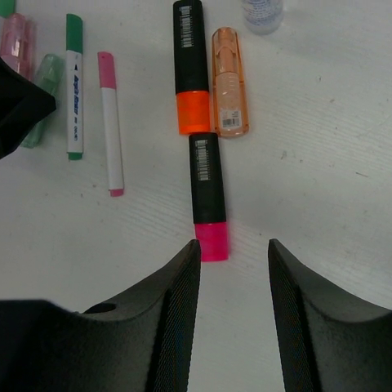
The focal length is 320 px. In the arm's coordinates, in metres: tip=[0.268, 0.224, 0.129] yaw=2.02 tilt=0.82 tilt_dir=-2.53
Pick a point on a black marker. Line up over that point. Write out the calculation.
Black marker: pixel (204, 175)
Going straight down, the gripper lands at: (262, 211)
Gap right in the picture ≈ -0.044 m
Gap up in the picture ≈ 0.030 m
Picture right, in the arm's axes = (cos(yaw), sin(yaw)) = (cos(2.02), sin(2.02)) = (-0.434, 0.901)
Picture up, in the arm's axes = (-sin(yaw), cos(yaw)) = (-0.901, -0.434)
Move = gap right × picture right + gap up × picture up = -0.044 × (-0.434, 0.901) + 0.030 × (-0.901, -0.434) = (-0.008, -0.053) m
New position = tip + move = (0.268, 0.224) + (-0.008, -0.053) = (0.260, 0.171) m
Length of the move = √((-0.008)² + (-0.053)²) = 0.054 m
Lined up to begin with (within 0.02 m)? 0.054 ≥ 0.02, so no
